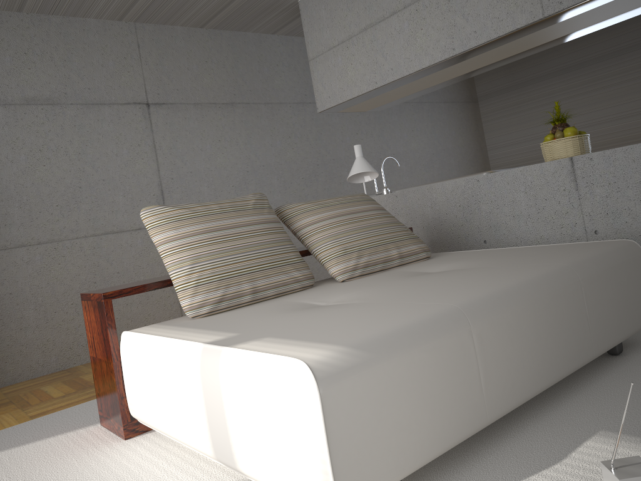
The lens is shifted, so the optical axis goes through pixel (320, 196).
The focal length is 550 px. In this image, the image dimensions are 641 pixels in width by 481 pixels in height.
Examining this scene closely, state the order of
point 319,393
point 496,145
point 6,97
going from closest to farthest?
point 319,393, point 6,97, point 496,145

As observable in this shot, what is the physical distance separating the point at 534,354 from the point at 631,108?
6.24 metres

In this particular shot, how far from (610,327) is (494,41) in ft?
7.75

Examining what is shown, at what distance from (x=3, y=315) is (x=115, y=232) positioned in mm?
1124

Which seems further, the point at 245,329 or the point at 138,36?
the point at 138,36

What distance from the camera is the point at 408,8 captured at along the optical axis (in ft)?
15.1

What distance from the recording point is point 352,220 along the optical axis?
3397mm

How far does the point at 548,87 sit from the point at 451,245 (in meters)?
4.57

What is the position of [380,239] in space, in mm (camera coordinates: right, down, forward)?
(362, 262, 3347)

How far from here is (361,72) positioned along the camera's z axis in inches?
201

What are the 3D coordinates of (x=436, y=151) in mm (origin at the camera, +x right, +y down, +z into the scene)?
(1702, -649, 8110)

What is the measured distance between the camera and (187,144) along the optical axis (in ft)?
18.7

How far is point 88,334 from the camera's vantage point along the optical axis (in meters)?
2.97

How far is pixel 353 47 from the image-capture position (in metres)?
5.15

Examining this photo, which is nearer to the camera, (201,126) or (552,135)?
(552,135)

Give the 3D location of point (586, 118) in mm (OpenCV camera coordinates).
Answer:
(3661, -1065, 7606)

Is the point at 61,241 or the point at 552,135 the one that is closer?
the point at 552,135

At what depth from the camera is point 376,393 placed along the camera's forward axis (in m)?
1.59

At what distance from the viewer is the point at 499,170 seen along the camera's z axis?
4388mm

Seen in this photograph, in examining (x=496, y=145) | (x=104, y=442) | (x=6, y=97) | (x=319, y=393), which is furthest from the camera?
(x=496, y=145)

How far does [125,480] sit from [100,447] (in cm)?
51

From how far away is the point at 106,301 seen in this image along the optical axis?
270 centimetres

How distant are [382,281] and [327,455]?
1.45m
